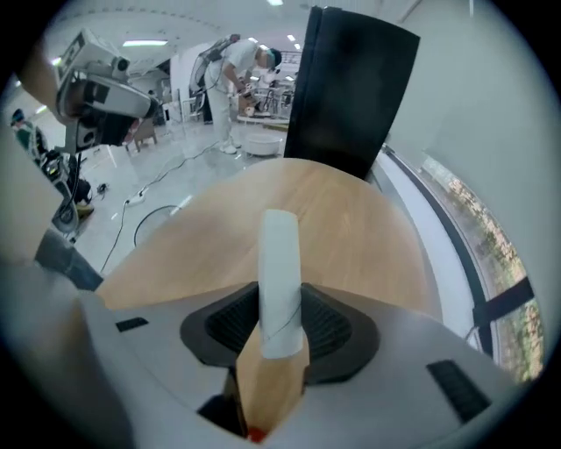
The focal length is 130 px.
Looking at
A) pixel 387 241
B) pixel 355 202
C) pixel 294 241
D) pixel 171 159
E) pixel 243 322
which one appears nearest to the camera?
pixel 243 322

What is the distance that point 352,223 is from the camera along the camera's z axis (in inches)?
10.12

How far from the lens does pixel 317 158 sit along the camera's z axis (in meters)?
0.549

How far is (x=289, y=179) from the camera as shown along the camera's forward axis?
33.6 cm

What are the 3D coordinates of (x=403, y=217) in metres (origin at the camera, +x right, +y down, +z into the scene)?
(0.354, -0.013, 0.305)

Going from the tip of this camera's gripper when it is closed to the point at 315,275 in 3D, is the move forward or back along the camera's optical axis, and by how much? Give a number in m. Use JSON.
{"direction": "forward", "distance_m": 0.069}

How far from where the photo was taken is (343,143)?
463 mm

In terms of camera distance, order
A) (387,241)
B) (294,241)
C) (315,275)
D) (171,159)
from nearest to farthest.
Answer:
(294,241)
(315,275)
(387,241)
(171,159)

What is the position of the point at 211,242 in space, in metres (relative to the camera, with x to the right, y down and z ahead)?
(-0.107, 0.031, 0.191)

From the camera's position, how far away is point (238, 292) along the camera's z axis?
0.087 m

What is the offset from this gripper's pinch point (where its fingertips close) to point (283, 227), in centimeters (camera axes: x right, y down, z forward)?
(0.9, -4.8, 1.1)

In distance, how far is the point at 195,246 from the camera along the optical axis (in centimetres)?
18.1

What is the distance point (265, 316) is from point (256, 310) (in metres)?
0.011

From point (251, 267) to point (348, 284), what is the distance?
14.1 cm

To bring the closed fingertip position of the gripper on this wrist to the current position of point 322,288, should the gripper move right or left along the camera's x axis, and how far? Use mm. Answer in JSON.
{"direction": "right", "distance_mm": 38}

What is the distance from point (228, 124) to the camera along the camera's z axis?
1.296m

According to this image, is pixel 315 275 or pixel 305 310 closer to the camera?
pixel 305 310

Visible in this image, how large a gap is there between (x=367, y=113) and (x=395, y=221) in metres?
0.397

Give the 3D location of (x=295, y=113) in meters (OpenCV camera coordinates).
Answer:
(0.060, -0.443, 0.453)

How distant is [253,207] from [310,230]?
115 mm

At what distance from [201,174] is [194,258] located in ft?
4.189

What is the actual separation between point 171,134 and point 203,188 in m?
2.857

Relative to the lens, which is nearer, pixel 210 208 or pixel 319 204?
pixel 210 208

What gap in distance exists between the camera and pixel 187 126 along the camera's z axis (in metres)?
2.741

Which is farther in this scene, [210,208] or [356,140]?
[356,140]

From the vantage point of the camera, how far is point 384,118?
0.336 metres

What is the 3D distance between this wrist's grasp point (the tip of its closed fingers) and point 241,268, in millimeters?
80
